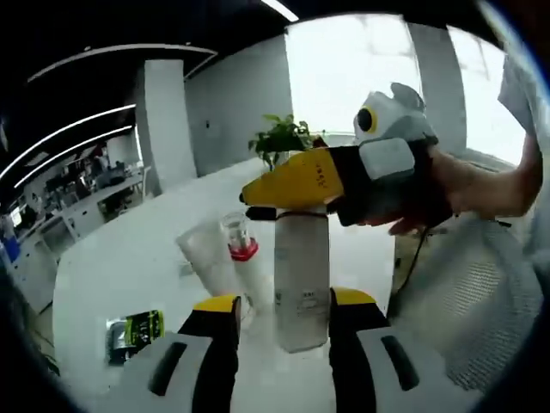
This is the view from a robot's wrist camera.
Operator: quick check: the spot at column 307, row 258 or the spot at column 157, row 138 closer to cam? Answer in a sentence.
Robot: In the comparison between the spot at column 307, row 258 and the spot at column 157, row 138, the closer to the camera is the spot at column 307, row 258.
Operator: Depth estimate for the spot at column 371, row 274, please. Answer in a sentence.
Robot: The spot at column 371, row 274 lies at roughly 302 mm from the camera.
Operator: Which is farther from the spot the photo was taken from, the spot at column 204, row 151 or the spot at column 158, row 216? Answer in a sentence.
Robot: In this photo, of the spot at column 204, row 151 and the spot at column 158, row 216, the more distant one is the spot at column 204, row 151.
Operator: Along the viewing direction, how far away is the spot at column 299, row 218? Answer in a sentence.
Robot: The estimated depth of the spot at column 299, row 218 from the camera is 92 mm.
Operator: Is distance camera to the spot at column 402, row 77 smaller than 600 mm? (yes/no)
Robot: no
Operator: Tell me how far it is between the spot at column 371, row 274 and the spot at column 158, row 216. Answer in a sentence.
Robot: The distance from the spot at column 371, row 274 to the spot at column 158, row 216 is 799 mm.
